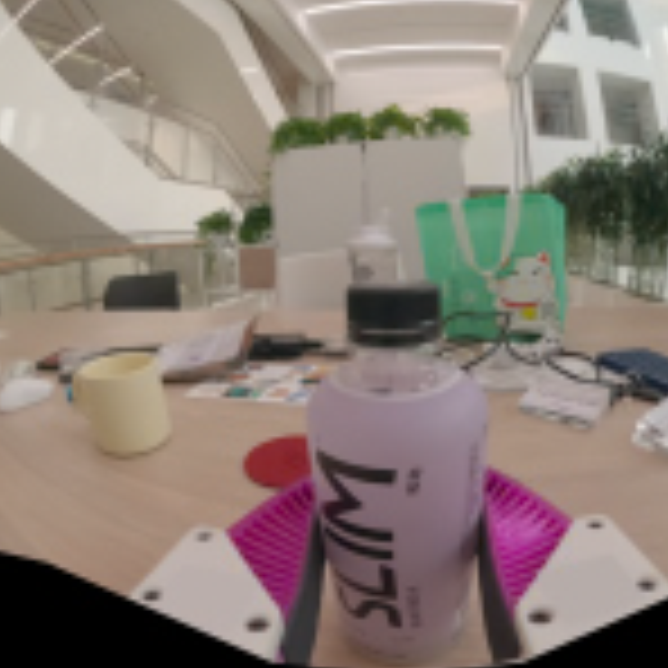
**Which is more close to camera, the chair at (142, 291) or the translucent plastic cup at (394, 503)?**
the translucent plastic cup

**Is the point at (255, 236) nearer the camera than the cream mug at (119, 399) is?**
no

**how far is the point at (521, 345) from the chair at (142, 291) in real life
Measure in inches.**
approx. 69.1 in

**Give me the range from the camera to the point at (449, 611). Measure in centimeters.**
approx. 11.2 cm

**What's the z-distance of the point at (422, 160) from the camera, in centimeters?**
approx. 287.2 cm

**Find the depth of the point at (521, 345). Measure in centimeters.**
approx. 58.2 cm

